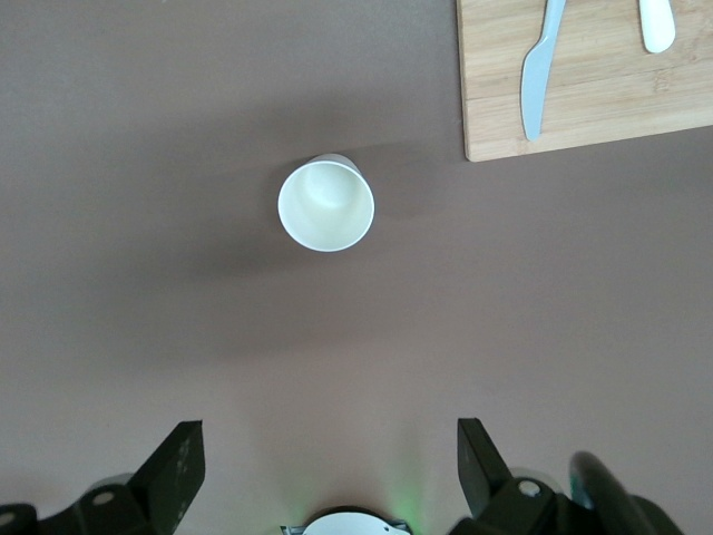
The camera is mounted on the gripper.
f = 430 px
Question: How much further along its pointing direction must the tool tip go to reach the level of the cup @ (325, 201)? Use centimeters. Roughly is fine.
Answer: 27

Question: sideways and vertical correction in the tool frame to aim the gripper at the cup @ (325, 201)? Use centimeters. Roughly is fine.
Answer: 2 to the left; 10 up

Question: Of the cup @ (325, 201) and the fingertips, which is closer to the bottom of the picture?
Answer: the fingertips

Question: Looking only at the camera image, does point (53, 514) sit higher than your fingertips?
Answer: no

